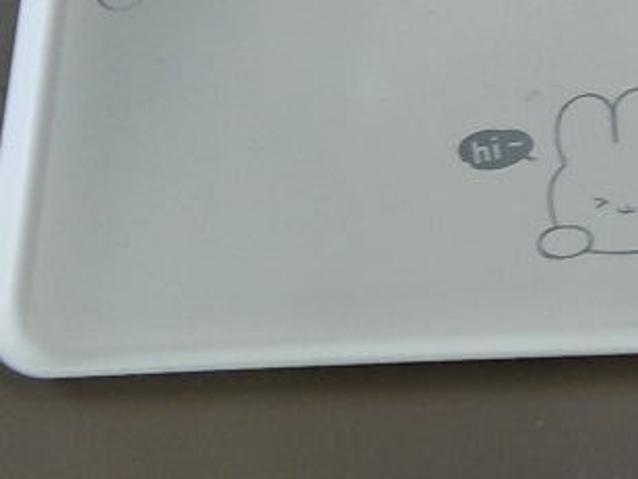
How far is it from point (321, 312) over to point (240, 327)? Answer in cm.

3.2

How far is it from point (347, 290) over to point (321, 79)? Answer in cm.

8.8

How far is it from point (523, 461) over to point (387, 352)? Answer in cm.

6.0

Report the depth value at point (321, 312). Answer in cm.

36.3

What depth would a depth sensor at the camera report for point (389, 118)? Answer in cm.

37.4

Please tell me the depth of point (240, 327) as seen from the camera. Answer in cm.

37.1

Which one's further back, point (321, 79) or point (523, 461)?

point (321, 79)

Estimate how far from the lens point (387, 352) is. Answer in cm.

34.6

